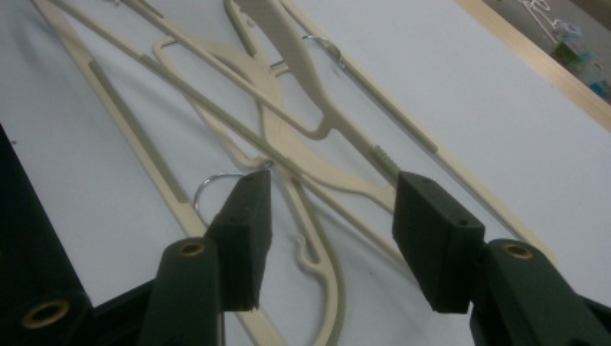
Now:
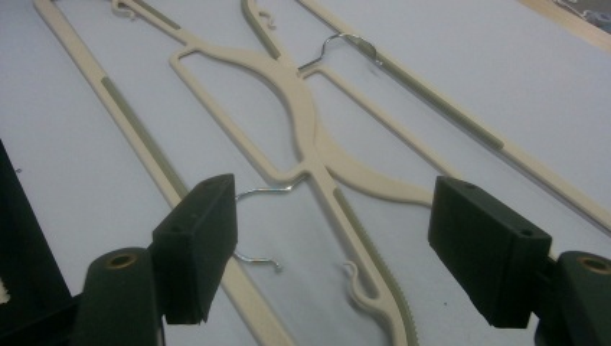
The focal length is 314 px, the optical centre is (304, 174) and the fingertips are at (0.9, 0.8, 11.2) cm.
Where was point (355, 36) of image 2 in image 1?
[324, 39]
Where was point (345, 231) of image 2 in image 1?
[298, 211]
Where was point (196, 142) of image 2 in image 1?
[177, 128]
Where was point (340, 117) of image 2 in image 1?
[304, 114]
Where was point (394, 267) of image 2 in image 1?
[335, 241]
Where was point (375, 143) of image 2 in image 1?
[331, 139]
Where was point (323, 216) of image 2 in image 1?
[281, 198]
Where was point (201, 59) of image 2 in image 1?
[181, 50]
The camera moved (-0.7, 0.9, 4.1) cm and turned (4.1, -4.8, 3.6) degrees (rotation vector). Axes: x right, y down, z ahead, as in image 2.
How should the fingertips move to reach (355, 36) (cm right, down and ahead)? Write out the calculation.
In image 1: (324, 39)
Lens distortion: small
Without the rotation = (324, 39) rotated by (-4.1, 4.8, -3.6) degrees = (342, 62)
Disparity in y = 62 - 36 = 26 px
Pixels from centre = 62 - 174 = -112 px
Depth = (focal length × move down - pixels from centre × move ahead) / disparity = (314 × 0.9 - (-112) × 4.1) / 26 = (282.6 - (-459.2)) / 26 = 741.8 / 26 = 28.5 cm
Right of the camera = (x - centre x) × depth / focal length = (355 - 304) × 28.5 / 314 = 4.6 cm
Down from the camera = (y - centre y) × depth / focal length = (36 - 174) × 28.5 / 314 = -12.5 cm
Offset = (right, down, depth) - fingertips = (4.6, -12.5, 28.5) - (0.9, 0.8, 11.2) = (3.7, -13.3, 17.3) cm
Between the fingers? no
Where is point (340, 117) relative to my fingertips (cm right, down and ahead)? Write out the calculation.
In image 1: (304, 114)
Lens distortion: small
Without the rotation = (304, 114) rotated by (-4.1, 4.8, -3.6) degrees = (327, 136)
Disparity in y = 136 - 117 = 19 px
Pixels from centre = 136 - 174 = -38 px
Depth = (focal length × move down - pixels from centre × move ahead) / disparity = (314 × 0.9 - (-38) × 4.1) / 19 = (282.6 - (-155.8)) / 19 = 438.4 / 19 = 23.1 cm
Right of the camera = (x - centre x) × depth / focal length = (340 - 304) × 23.1 / 314 = 2.6 cm
Down from the camera = (y - centre y) × depth / focal length = (117 - 174) × 23.1 / 314 = -4.2 cm
Offset = (right, down, depth) - fingertips = (2.6, -4.2, 23.1) - (0.9, 0.8, 11.2) = (1.7, -5.0, 11.9) cm
Between the fingers? no
